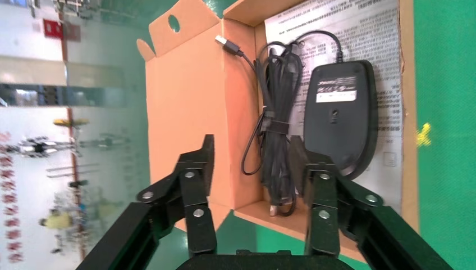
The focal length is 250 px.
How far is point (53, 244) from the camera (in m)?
4.538
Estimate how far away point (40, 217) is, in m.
4.421
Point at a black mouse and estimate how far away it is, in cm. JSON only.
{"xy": [339, 115], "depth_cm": 18.8}
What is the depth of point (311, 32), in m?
0.224
